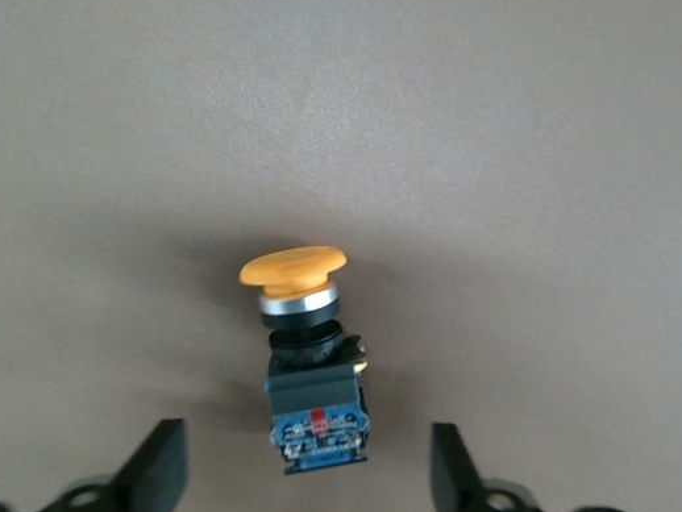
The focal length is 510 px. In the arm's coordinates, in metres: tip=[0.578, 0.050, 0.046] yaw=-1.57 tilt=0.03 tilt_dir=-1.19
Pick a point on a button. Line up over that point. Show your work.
Button: pixel (302, 349)
Where the gripper would land: (313, 421)
Error right in the image ~ -0.003 m
Error up in the image ~ 0.026 m
Image right, in the arm's axes = (cos(yaw), sin(yaw)) = (cos(-1.57), sin(-1.57)) = (0.001, -1.000)
Image up, in the arm's axes = (-sin(yaw), cos(yaw)) = (1.000, 0.001)
Move = error right * image right + error up * image up = -0.003 * (0.001, -1.000) + 0.026 * (1.000, 0.001) = (0.026, 0.003) m
New position = tip + move = (0.578, 0.050) + (0.026, 0.003) = (0.604, 0.053) m
Length of the move = sqrt(0.026**2 + 0.003**2) = 0.026 m
Lined up to begin with (within 0.02 m)? 0.026 >= 0.02, so no
